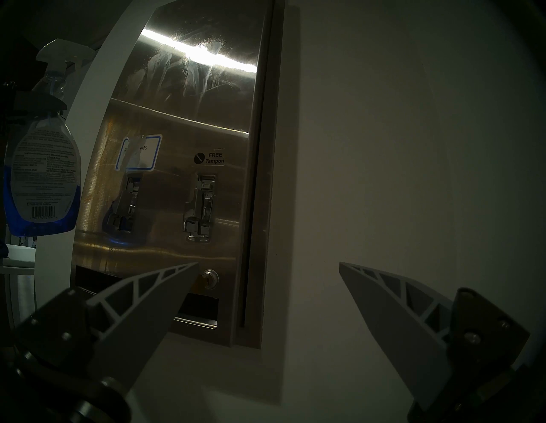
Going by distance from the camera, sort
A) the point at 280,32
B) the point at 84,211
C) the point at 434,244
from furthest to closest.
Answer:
1. the point at 280,32
2. the point at 84,211
3. the point at 434,244

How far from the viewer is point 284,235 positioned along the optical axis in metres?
0.285

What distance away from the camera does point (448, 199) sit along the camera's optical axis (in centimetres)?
25.0

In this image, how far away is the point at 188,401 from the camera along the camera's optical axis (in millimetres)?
260

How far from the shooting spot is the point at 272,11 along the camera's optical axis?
0.363 m

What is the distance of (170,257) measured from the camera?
25.4cm

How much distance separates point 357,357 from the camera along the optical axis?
23.4cm

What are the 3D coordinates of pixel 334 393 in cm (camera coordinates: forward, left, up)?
(22.9, -8.3, -23.6)

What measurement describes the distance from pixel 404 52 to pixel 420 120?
5.88 inches

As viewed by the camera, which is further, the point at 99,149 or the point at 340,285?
the point at 99,149

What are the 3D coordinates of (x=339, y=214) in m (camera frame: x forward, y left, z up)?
(0.276, -0.094, -0.006)

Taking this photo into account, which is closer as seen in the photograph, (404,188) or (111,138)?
(404,188)

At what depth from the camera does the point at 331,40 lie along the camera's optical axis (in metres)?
0.338

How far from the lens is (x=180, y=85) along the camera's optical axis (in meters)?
0.308

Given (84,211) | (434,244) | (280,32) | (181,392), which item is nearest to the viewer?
(434,244)

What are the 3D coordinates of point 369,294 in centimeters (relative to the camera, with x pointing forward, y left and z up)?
(8.3, -4.2, -3.6)

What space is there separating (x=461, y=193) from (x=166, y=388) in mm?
525

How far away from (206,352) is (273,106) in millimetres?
386

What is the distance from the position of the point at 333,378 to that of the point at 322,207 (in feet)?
0.733

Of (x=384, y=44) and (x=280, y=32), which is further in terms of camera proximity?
(x=280, y=32)

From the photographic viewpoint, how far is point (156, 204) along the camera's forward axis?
0.895 ft

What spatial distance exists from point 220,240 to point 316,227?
12.7 centimetres

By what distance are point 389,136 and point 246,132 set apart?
206mm
